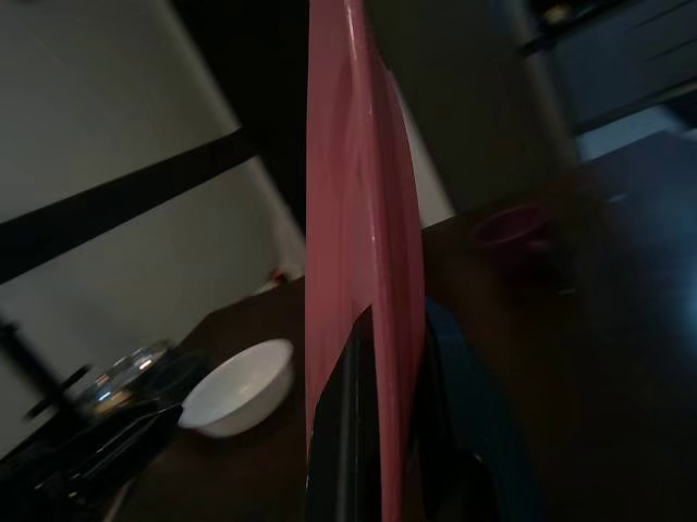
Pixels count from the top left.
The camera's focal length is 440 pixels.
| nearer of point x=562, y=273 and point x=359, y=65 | Point x=359, y=65. |
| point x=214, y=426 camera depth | 51.8 cm. |
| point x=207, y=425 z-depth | 52.4 cm. |
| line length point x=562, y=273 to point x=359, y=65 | 48.1 cm. |
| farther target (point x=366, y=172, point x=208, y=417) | Point x=208, y=417. |
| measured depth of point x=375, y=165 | 6.9 cm. |
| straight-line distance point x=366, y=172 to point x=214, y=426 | 52.1 cm. |
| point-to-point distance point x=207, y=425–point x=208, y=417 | 3.2 cm. |
